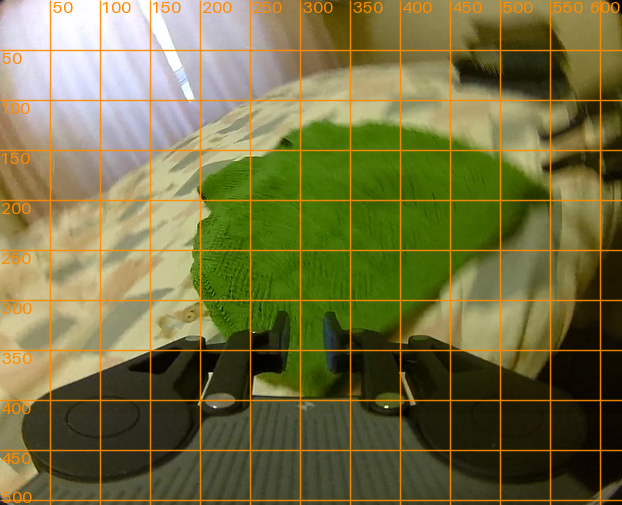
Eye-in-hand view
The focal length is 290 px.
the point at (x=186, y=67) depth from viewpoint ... 154 centimetres.
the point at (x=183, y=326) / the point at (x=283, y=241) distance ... 14 centimetres.
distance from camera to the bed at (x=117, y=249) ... 51 centimetres.
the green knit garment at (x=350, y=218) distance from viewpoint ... 28 centimetres.
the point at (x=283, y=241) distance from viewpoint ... 29 centimetres.
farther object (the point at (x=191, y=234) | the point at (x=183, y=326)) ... The point at (x=191, y=234).
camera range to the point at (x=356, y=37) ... 203 centimetres.
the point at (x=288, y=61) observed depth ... 186 centimetres.
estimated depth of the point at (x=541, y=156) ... 25 centimetres.
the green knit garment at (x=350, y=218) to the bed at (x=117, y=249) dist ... 50 centimetres.
